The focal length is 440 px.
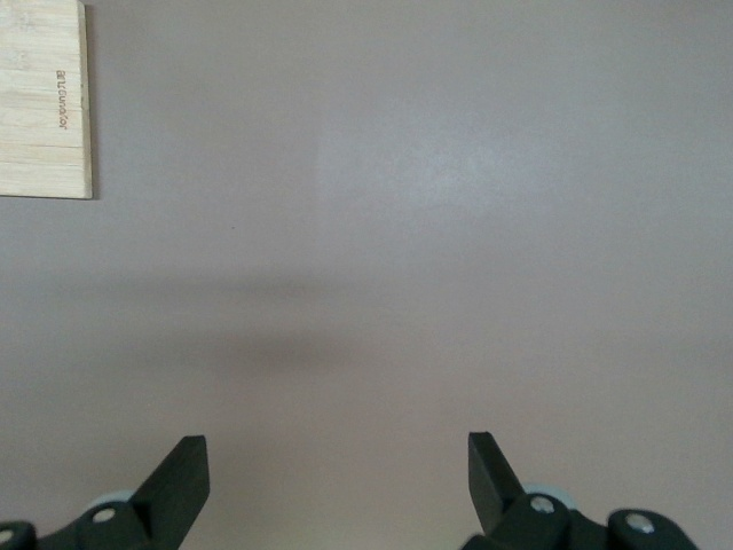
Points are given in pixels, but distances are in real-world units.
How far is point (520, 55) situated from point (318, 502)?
26.72 inches

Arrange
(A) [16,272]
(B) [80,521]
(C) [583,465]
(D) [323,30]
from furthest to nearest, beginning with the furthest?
(C) [583,465], (A) [16,272], (D) [323,30], (B) [80,521]

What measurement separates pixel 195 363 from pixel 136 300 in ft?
0.39

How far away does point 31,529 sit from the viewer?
0.11 m

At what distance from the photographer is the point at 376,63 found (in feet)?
1.85

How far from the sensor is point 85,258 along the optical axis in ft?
1.96

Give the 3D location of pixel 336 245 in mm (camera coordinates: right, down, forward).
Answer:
(-45, -42, 598)

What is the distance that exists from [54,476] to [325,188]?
573 millimetres

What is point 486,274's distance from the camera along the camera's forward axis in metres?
0.60

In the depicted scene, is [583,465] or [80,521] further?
[583,465]

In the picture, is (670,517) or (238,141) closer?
(238,141)

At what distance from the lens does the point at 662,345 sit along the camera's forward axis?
621 mm

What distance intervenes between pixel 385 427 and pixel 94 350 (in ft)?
1.39

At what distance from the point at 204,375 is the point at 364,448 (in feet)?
0.82

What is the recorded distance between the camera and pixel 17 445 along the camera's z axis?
0.63 m

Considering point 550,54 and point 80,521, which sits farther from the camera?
point 550,54

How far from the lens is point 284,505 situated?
0.65 m

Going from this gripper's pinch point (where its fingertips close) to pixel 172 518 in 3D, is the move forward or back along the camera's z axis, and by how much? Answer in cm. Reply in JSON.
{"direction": "back", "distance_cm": 3.8}

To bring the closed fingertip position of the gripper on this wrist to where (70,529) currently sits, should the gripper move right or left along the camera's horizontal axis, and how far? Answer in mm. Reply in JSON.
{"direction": "left", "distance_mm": 57}

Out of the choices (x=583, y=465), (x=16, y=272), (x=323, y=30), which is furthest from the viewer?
(x=583, y=465)

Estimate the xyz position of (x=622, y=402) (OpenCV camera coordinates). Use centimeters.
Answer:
(36.4, 18.1, 63.3)

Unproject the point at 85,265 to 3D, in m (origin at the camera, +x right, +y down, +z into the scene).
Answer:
(-0.386, -0.016, 0.598)

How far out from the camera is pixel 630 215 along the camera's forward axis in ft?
1.95

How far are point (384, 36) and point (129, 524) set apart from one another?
1.934ft

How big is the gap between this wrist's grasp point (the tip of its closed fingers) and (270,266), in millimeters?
460

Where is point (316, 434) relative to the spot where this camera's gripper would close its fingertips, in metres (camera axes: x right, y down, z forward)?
(-0.065, 0.167, 0.472)

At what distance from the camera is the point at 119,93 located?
56.7 centimetres
